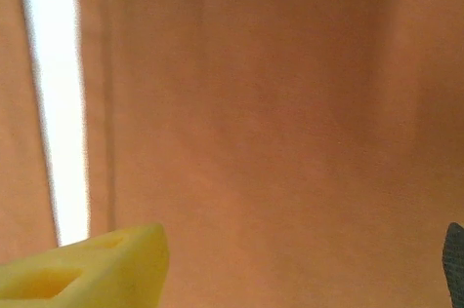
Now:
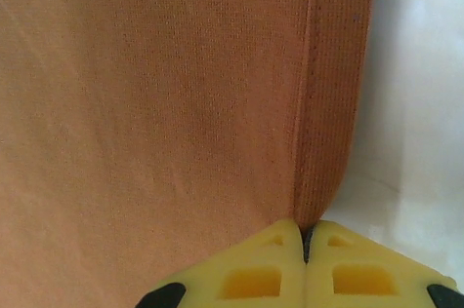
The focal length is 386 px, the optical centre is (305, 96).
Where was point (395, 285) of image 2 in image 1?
on the gripper
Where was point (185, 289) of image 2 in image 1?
on the gripper
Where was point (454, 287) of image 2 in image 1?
on the gripper
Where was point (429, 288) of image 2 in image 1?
on the gripper
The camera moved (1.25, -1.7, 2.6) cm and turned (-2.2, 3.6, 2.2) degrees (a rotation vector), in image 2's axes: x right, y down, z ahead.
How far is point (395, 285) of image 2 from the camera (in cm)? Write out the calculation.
Same point in image 1: it moves with the camera, so can't triangulate
Estimated depth ≈ 6.5 cm
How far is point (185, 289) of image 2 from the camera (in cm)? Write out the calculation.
Same point in image 1: it moves with the camera, so can't triangulate
Estimated depth ≈ 6.2 cm
